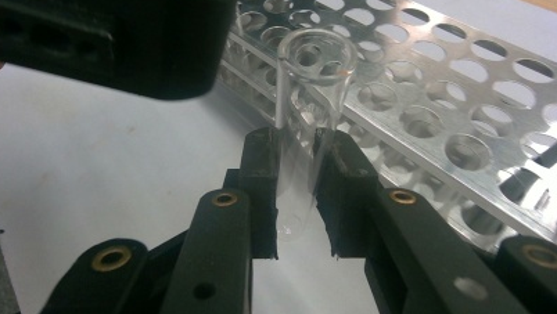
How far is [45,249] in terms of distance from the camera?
0.185 metres

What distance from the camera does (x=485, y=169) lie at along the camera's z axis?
4.87 inches

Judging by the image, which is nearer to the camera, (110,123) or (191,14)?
(191,14)

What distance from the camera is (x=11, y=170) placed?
217 mm

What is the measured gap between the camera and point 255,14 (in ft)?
0.620

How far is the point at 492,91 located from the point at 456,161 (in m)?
0.048

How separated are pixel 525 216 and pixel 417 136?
0.049 m

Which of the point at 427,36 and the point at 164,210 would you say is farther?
the point at 164,210

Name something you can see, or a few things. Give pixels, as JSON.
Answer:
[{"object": "clear glass test tube", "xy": [306, 122]}]

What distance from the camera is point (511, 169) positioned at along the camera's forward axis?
0.123 meters

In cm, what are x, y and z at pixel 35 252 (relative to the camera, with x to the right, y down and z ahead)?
(-15.2, 6.0, 18.4)

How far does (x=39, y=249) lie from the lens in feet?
0.607

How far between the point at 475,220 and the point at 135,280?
0.138 meters

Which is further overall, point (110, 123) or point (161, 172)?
point (110, 123)

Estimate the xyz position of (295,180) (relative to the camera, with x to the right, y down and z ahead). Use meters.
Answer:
(0.005, 0.007, 0.092)

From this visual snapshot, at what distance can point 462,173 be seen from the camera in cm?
12.3

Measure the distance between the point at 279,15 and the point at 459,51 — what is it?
0.105 metres

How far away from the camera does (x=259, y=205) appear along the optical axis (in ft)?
0.255
